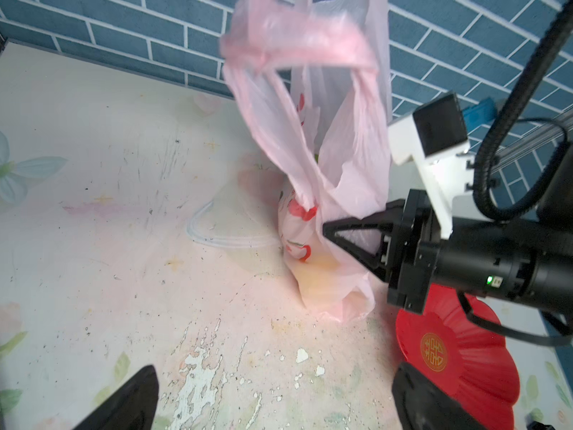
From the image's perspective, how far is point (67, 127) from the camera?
0.383 m

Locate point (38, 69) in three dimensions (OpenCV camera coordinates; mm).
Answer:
(-421, -232, 405)

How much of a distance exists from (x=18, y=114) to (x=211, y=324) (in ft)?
1.395

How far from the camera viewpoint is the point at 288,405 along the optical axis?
32.5cm

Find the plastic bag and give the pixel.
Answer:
(345, 157)

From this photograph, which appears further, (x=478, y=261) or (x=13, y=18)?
(x=13, y=18)

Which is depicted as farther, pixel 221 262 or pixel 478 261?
pixel 221 262

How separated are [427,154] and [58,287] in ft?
1.386

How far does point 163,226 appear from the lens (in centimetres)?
36.7

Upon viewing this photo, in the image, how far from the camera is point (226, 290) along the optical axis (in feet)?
1.178

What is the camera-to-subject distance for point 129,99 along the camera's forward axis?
44.3 cm

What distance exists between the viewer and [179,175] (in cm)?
41.4

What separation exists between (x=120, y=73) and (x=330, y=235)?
1.642 ft

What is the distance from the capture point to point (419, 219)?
20.1 centimetres

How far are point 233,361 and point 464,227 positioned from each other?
0.309 m

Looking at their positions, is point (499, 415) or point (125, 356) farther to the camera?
point (499, 415)

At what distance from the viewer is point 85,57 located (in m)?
0.459

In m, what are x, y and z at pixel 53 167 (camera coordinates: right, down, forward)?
(-0.349, -0.067, 0.349)
